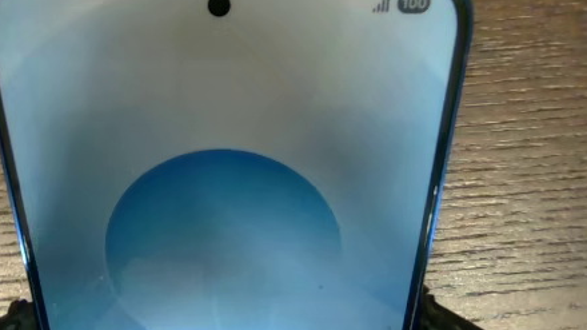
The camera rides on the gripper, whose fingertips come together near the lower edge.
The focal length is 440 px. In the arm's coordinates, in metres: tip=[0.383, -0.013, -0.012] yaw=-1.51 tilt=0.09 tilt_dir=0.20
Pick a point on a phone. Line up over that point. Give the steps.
Phone: at (223, 98)
Going straight down, the gripper lands at: (227, 324)
Error right in the picture ≈ -0.001 m
Error up in the picture ≈ 0.052 m
Picture right, in the arm's axes = (cos(yaw), sin(yaw)) = (cos(-1.51), sin(-1.51)) = (0.061, -0.998)
Picture up, in the arm's axes = (-sin(yaw), cos(yaw)) = (0.998, 0.061)
Move = error right × picture right + error up × picture up = -0.001 × (0.061, -0.998) + 0.052 × (0.998, 0.061) = (0.052, 0.004) m
New position = tip + move = (0.383, -0.013) + (0.052, 0.004) = (0.435, -0.009) m
Length of the move = √(0.052² + 0.004²) = 0.052 m
Lined up before moving (within 0.02 m)? 0.052 ≥ 0.02, so no
